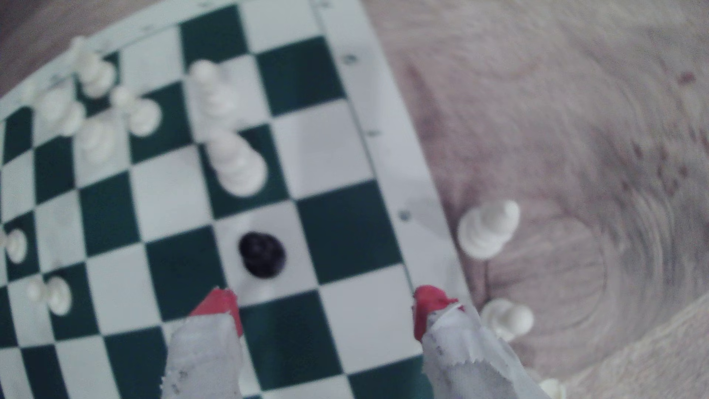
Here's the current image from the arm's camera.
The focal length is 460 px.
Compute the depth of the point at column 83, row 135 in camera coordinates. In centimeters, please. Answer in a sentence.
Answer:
The camera depth at the point at column 83, row 135 is 17.3 centimeters.
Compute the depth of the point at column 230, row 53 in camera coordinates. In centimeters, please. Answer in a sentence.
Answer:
The camera depth at the point at column 230, row 53 is 20.8 centimeters.
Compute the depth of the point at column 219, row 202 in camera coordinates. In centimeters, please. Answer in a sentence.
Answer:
The camera depth at the point at column 219, row 202 is 19.0 centimeters.
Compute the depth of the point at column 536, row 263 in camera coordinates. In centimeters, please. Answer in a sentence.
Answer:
The camera depth at the point at column 536, row 263 is 19.3 centimeters.
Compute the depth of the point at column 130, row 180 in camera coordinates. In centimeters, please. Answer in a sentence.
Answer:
The camera depth at the point at column 130, row 180 is 19.0 centimeters.
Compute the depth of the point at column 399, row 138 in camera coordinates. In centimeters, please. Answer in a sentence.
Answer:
The camera depth at the point at column 399, row 138 is 20.2 centimeters.
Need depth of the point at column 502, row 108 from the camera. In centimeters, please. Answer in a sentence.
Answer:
Looking through the camera, the point at column 502, row 108 is about 21.0 centimeters away.
